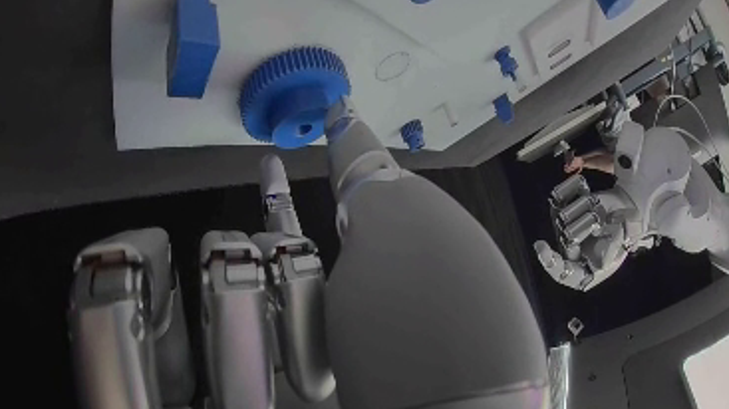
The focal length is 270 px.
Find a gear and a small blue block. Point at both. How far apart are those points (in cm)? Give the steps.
Gear: pixel (292, 96), depth ≈ 12.0 cm
Small blue block: pixel (193, 36), depth ≈ 6.1 cm
Gap in the image plane ≈ 1.8 cm
Depth gap = 12.0 - 6.1 = 5.9 cm
Distance = √(gap in the image plane² + depth gap²) = √(1.8² + 5.9²) = 6.2 cm
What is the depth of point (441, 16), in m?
0.11
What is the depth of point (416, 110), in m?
0.22
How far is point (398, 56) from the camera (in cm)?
14.3
